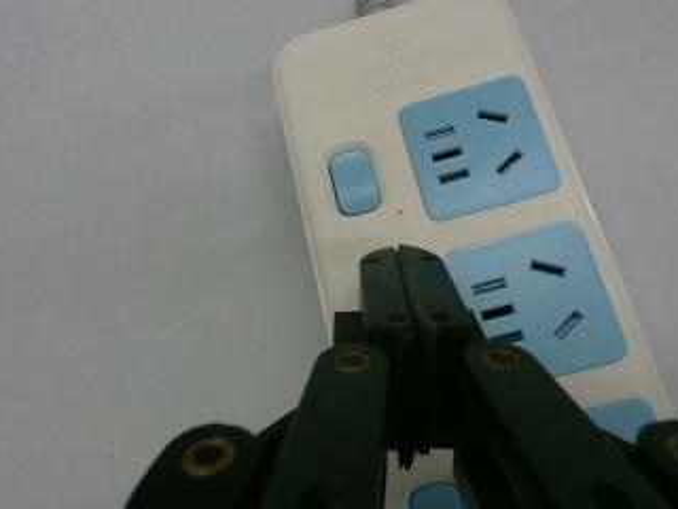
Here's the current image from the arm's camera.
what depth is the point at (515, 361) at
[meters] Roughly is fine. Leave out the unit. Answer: 0.07
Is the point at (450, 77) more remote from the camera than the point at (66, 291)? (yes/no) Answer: No
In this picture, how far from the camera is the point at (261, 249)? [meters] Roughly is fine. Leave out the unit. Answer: 0.15
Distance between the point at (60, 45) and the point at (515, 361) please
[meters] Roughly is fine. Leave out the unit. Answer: 0.21
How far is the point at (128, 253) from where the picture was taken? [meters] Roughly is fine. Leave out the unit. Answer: 0.16
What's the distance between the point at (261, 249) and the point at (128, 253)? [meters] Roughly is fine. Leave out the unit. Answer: 0.05
